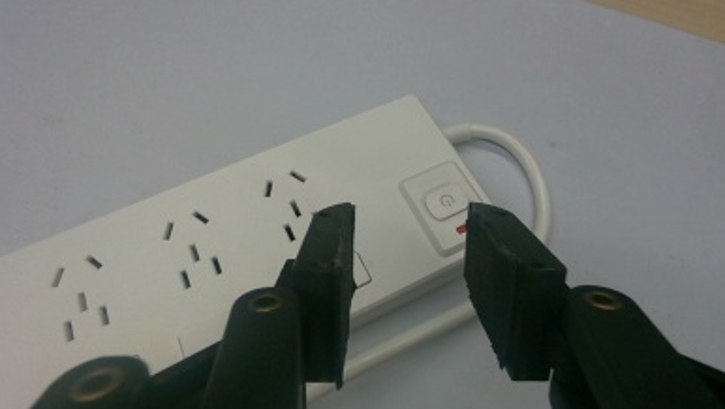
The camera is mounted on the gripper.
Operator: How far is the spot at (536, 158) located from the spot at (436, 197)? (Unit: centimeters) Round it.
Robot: ~8 cm.
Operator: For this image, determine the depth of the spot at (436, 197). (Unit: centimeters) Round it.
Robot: ~17 cm.
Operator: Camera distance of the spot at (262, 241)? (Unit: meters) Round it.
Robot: ~0.17 m.
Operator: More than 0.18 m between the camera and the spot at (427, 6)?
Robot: Yes.
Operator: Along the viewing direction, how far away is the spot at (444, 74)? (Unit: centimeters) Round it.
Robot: ~24 cm.
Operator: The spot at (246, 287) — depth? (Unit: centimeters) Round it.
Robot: ~16 cm.
